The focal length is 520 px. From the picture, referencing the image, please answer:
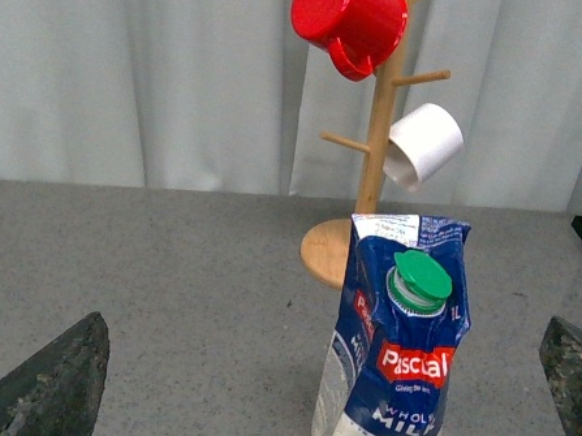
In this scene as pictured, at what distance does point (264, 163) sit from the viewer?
0.690m

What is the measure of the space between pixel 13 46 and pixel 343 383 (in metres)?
0.555

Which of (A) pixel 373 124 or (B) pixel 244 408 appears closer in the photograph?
(B) pixel 244 408

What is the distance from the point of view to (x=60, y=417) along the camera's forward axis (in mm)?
78

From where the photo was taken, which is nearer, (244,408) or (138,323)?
(244,408)

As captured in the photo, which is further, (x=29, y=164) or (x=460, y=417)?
(x=29, y=164)

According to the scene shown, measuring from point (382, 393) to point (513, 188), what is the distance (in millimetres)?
540

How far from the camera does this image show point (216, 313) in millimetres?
505

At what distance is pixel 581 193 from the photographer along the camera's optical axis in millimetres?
741

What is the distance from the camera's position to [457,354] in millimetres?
483

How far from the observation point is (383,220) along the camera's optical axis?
290 millimetres

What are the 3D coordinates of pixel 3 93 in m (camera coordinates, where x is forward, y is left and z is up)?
(0.640, 0.360, 0.156)

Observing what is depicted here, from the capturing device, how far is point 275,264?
1.900 ft

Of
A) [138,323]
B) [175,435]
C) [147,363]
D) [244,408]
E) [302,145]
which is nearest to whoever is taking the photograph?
[175,435]

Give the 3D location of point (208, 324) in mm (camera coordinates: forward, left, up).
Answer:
(491, 78, -102)

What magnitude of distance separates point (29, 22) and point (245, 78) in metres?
0.256

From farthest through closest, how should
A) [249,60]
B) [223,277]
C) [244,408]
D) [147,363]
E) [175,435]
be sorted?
[249,60], [223,277], [147,363], [244,408], [175,435]

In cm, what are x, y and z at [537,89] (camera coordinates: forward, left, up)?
(64.4, -29.8, 15.6)

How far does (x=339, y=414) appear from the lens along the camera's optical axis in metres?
0.300

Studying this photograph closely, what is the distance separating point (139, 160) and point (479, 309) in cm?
45.5

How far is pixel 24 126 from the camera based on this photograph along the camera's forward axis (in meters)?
0.664

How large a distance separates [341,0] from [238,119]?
288mm

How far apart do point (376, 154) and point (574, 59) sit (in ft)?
0.968
